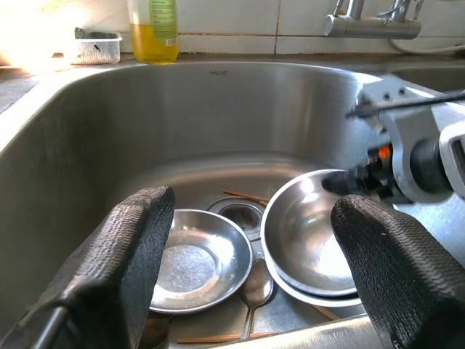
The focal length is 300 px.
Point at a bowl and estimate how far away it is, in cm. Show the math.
Pixel: (299, 243)
Edges: (298, 177), (312, 295)
Size in the image = sqrt((312 - 298)**2 + (295 - 177)**2) = 119 px
Real size ~ 14.3 cm
Depth = focal length * real size / size in the image = 300 * 14.3 / 119 = 36.1 cm
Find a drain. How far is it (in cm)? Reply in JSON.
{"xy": [244, 212], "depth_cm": 48.4}
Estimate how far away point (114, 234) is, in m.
0.065
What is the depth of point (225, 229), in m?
0.414
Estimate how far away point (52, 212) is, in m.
0.240
